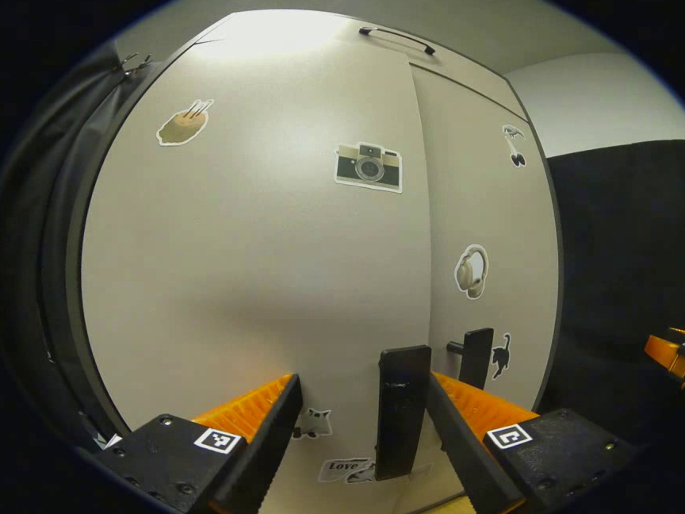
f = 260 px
Tell me how far it is between the spot at <308, 196> and the spot at <351, 157>. In centimetres, please. Answer in JSON.
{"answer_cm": 4.4}
Give me the depth of the spot at <227, 192>. In centimetres, please. Answer in JSON.
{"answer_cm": 13.8}
Given 30 cm, is the spot at <351, 157> nearer the camera than that? Answer in JSON.
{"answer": true}
How far apart are the spot at <227, 192> and the spot at <335, 339> in real space, point to point in centimetres? Answer in JSON.
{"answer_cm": 11.9}
Let me check the distance from the spot at <470, 379> to the spot at <260, 117>. In centimetres, please. Answer in JSON.
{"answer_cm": 26.6}
